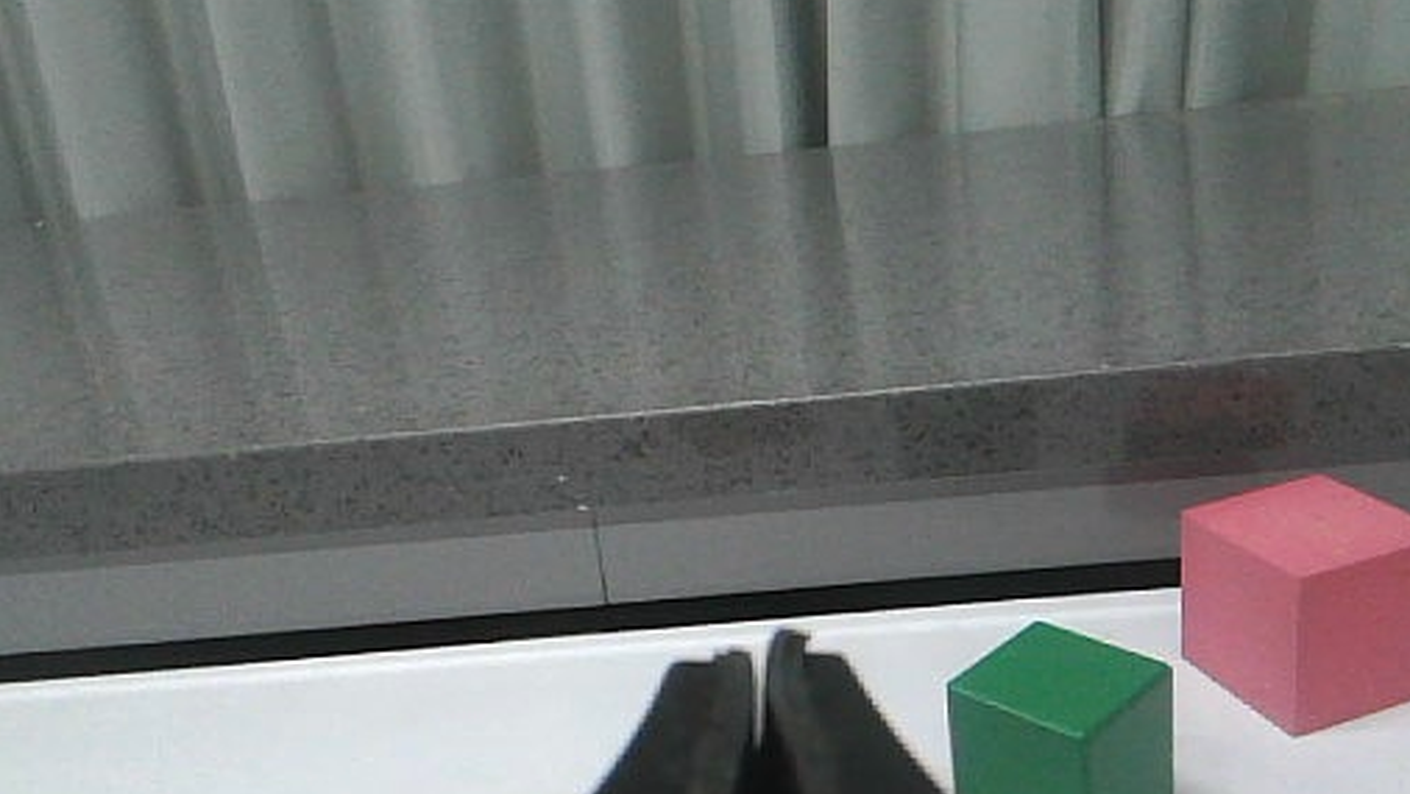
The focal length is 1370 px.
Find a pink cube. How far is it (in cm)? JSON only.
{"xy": [1313, 600], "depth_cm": 43.1}
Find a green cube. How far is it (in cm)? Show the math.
Pixel: (1063, 745)
Edges: (951, 749), (1171, 749)
Apparent size = 1171 - 951 = 220 px
True size ~ 6.4 cm
Depth = focal length * true size / apparent size = 1370 * 6.4 / 220 = 39.9 cm
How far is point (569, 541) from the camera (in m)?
0.563
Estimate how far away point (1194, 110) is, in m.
1.066
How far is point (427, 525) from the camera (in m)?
0.562
